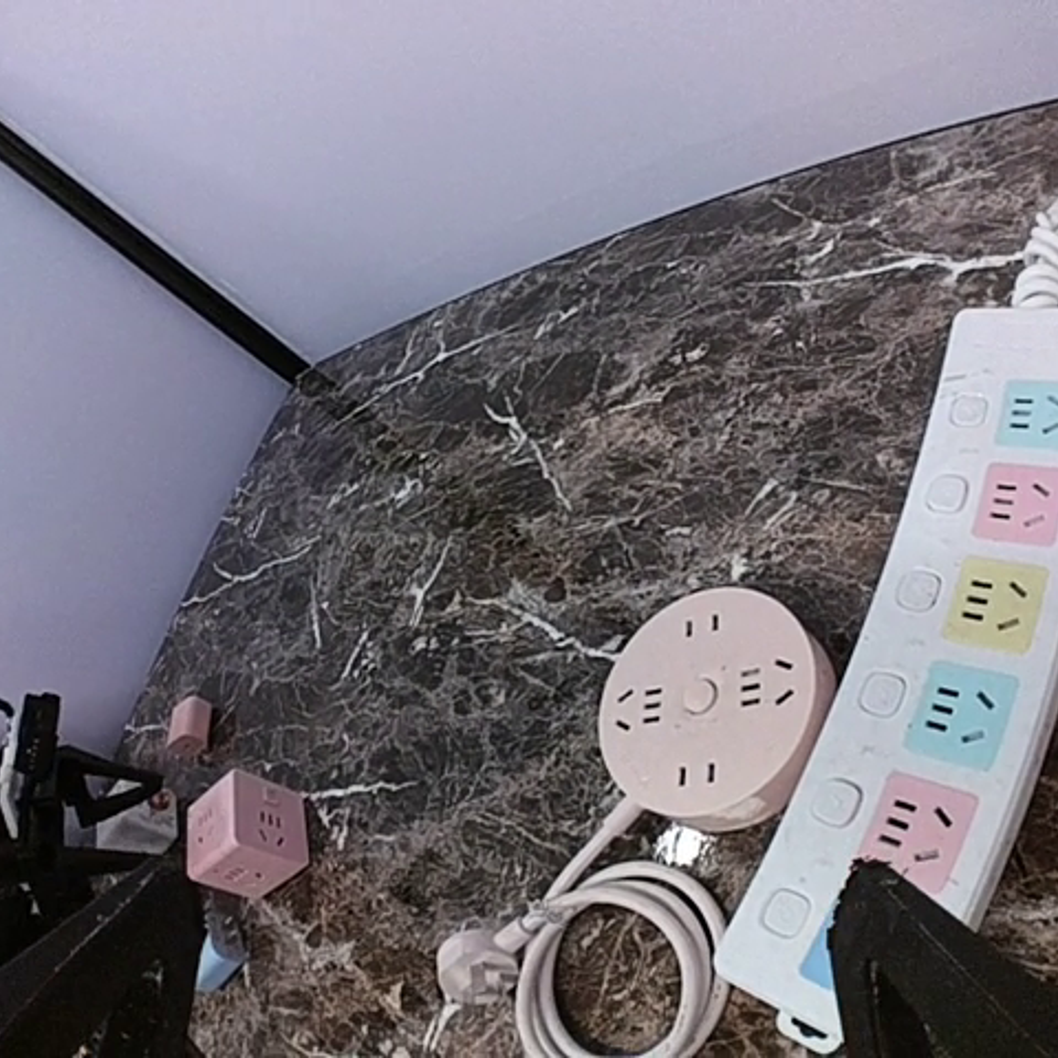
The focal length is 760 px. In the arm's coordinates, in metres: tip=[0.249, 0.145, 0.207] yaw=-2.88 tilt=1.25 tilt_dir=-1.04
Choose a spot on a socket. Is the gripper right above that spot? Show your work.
Socket: at (995, 607)
Spot straight below the gripper: (883, 974)
Error right in the image ≈ 0.075 m
Error up in the image ≈ 0.107 m
Image right, in the arm's axes = (cos(yaw), sin(yaw)) = (cos(-2.88), sin(-2.88)) = (-0.966, -0.259)
Image up, in the arm's axes = (-sin(yaw), cos(yaw)) = (0.259, -0.966)
Move = error right × image right + error up × image up = 0.075 × (-0.966, -0.259) + 0.107 × (0.259, -0.966) = (-0.045, -0.123) m
New position = tip + move = (0.249, 0.145) + (-0.045, -0.123) = (0.204, 0.022) m
Distance to move = √((-0.045)² + (-0.123)²) = 0.131 m
Lined up (within 0.02 m)? 0.131 ≥ 0.02, so no
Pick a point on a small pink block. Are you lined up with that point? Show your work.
Small pink block: at (245, 827)
Spot straight below the gripper: (883, 974)
Error right in the image ≈ -0.340 m
Error up in the image ≈ 0.115 m
Image right, in the arm's axes = (cos(yaw), sin(yaw)) = (cos(-2.88), sin(-2.88)) = (-0.966, -0.259)
Image up, in the arm's axes = (-sin(yaw), cos(yaw)) = (0.259, -0.966)
Move = error right × image right + error up × image up = -0.340 × (-0.966, -0.259) + 0.115 × (0.259, -0.966) = (0.358, -0.023) m
New position = tip + move = (0.249, 0.145) + (0.358, -0.023) = (0.607, 0.122) m
Distance to move = √(0.358² + (-0.023)²) = 0.359 m
Lined up (within 0.02 m)? 0.359 ≥ 0.02, so no
